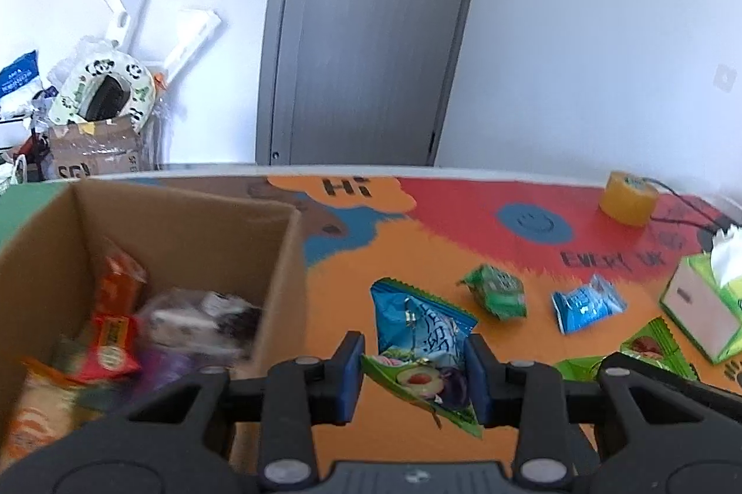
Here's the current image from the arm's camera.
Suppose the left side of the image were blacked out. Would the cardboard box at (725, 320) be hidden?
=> No
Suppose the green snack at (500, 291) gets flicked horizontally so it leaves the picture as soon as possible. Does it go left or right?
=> Right
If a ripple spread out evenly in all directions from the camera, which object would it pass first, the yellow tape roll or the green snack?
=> The green snack
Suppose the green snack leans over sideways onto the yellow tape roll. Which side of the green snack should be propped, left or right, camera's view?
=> Right
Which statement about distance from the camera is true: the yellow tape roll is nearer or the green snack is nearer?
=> The green snack is nearer
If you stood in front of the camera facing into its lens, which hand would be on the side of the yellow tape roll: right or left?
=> Left
